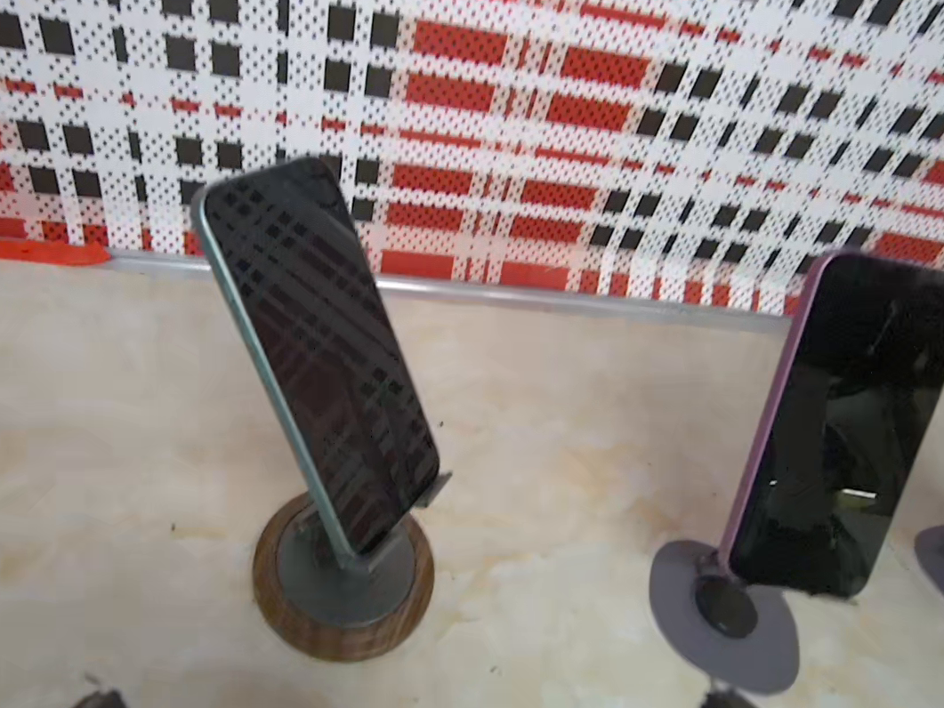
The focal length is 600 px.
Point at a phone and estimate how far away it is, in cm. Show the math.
Location: (881, 319)
Edge pixels: (791, 588), (900, 262)
Size in pixels = √((900 - 791)² + (588 - 262)²) = 344 px
Physical size ≈ 14.8 cm
Distance = focal length · physical size / size in pixels = 600 · 14.8 / 344 = 25.8 cm
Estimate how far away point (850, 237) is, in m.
0.57
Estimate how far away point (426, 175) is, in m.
0.51
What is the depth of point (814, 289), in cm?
25.1
